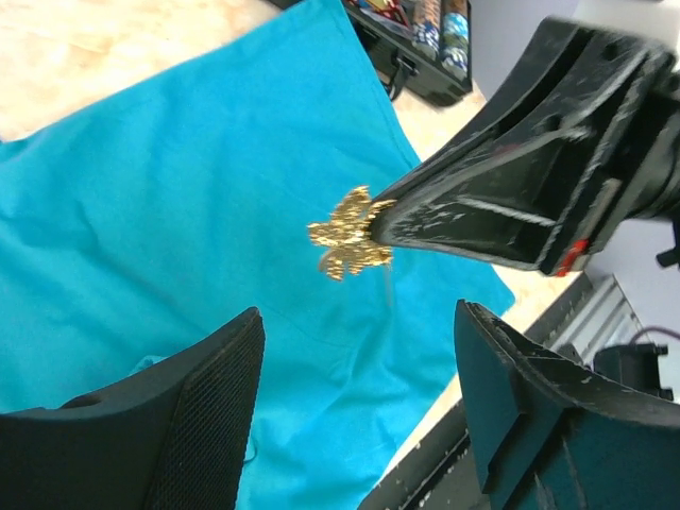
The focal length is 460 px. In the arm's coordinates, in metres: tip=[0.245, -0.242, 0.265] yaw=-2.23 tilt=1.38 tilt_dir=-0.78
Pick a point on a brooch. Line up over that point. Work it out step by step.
Brooch: pixel (346, 233)
Where the gripper would land: (183, 408)
Gap right in the picture ≈ 0.001 m
Gap up in the picture ≈ 0.038 m
Picture right, in the arm's axes = (cos(yaw), sin(yaw)) = (cos(-2.23), sin(-2.23)) = (-0.612, -0.790)
Picture up, in the arm's axes = (-sin(yaw), cos(yaw)) = (0.790, -0.612)
Move = gap right × picture right + gap up × picture up = 0.001 × (-0.612, -0.790) + 0.038 × (0.790, -0.612) = (0.029, -0.024) m
New position = tip + move = (0.245, -0.242) + (0.029, -0.024) = (0.274, -0.266) m
Length of the move = √(0.029² + (-0.024)²) = 0.038 m
Lined up already (within 0.02 m)? 0.038 ≥ 0.02, so no
